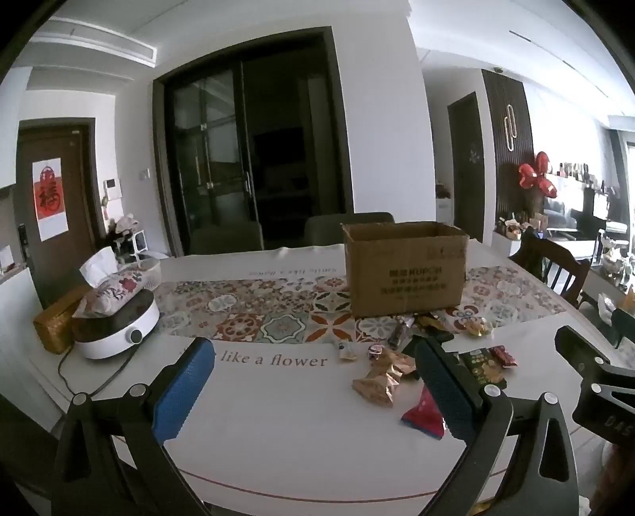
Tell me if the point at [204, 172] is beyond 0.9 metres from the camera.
Yes.

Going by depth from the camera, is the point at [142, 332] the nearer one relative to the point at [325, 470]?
No.

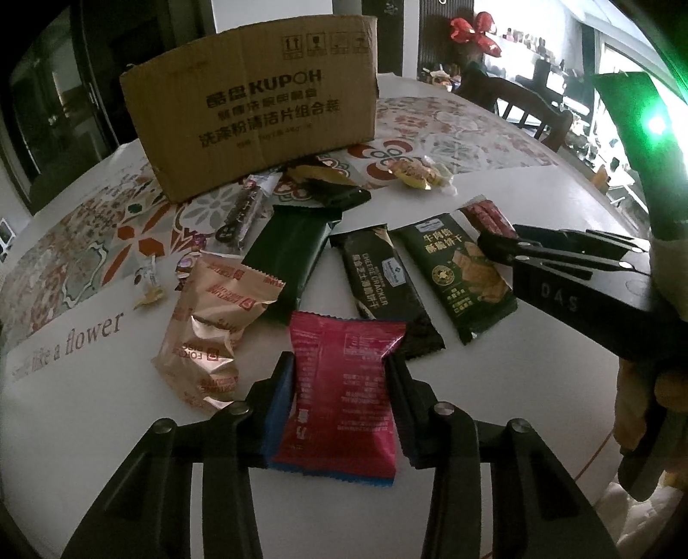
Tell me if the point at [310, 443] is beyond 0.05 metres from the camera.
Yes.

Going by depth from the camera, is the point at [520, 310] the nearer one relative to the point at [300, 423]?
No.

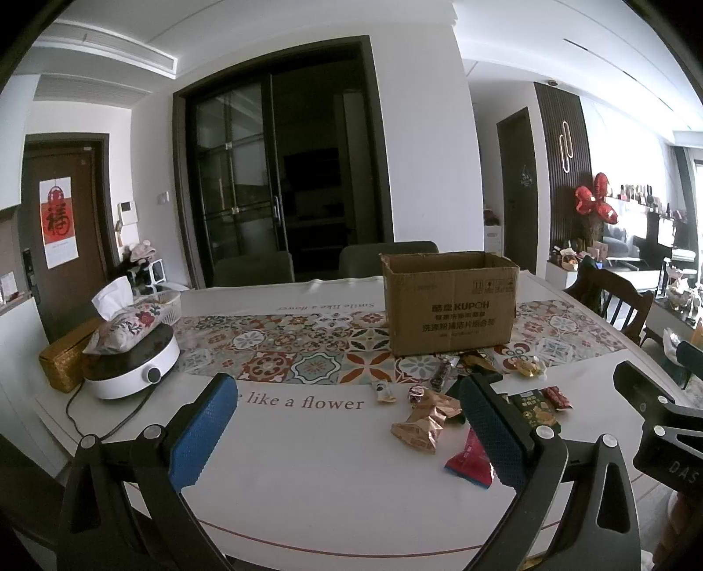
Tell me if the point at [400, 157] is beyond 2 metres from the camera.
No.

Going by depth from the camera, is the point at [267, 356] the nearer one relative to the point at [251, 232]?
Yes.

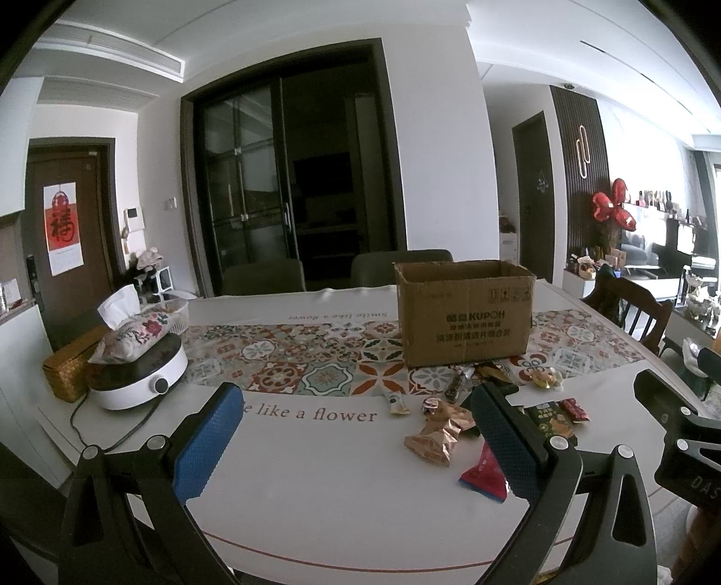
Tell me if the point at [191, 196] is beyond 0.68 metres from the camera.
Yes.

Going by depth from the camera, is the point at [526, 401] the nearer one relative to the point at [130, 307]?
Yes.

